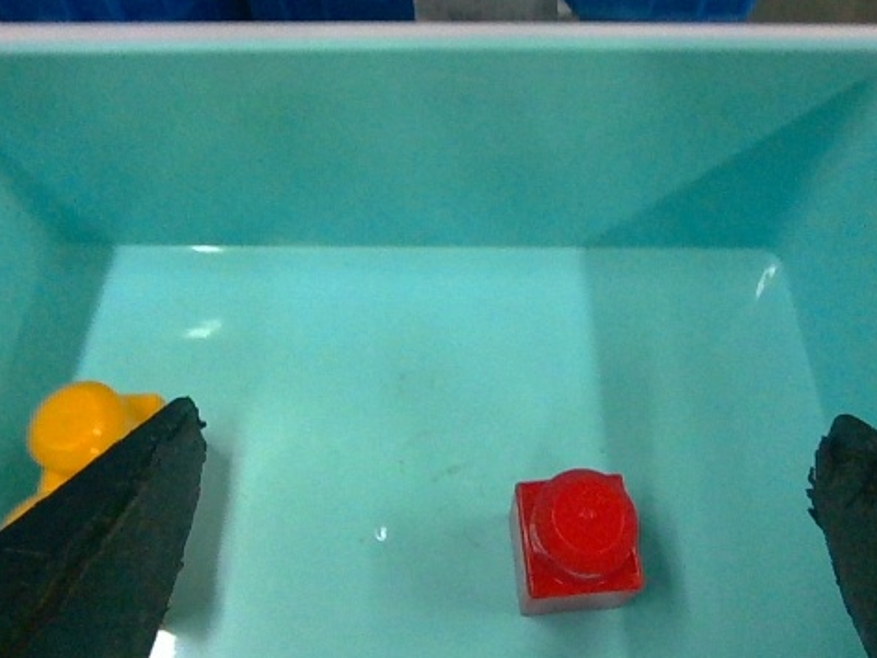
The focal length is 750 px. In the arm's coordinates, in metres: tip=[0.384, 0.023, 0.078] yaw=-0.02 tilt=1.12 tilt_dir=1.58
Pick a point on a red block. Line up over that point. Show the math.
Red block: at (578, 541)
Going straight down, the gripper lands at: (492, 614)
Offset right in the picture ~ 0.021 m
Offset up in the picture ~ 0.008 m
Picture right, in the arm's axes = (cos(yaw), sin(yaw)) = (cos(-0.02), sin(-0.02)) = (1.000, -0.020)
Picture up, in the arm's axes = (-sin(yaw), cos(yaw)) = (0.020, 1.000)
Move = offset right * picture right + offset up * picture up = 0.021 * (1.000, -0.020) + 0.008 * (0.020, 1.000) = (0.021, 0.008) m
Target = tip + move = (0.384, 0.023) + (0.021, 0.008) = (0.405, 0.031) m
Distance to move = sqrt(0.021**2 + 0.008**2) = 0.022 m
Lined up before the move (within 0.02 m)? 0.022 >= 0.02, so no
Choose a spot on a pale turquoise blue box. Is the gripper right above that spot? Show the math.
Pale turquoise blue box: at (394, 151)
Going straight down, the gripper lands at: (492, 614)
Offset right in the picture ~ -0.031 m
Offset up in the picture ~ 0.132 m
Picture right, in the arm's axes = (cos(yaw), sin(yaw)) = (cos(-0.02), sin(-0.02)) = (1.000, -0.020)
Picture up, in the arm's axes = (-sin(yaw), cos(yaw)) = (0.020, 1.000)
Move = offset right * picture right + offset up * picture up = -0.031 * (1.000, -0.020) + 0.132 * (0.020, 1.000) = (-0.028, 0.133) m
Target = tip + move = (0.384, 0.023) + (-0.028, 0.133) = (0.356, 0.156) m
Distance to move = sqrt((-0.028)**2 + 0.133**2) = 0.136 m
Lined up (within 0.02 m)? 0.136 >= 0.02, so no
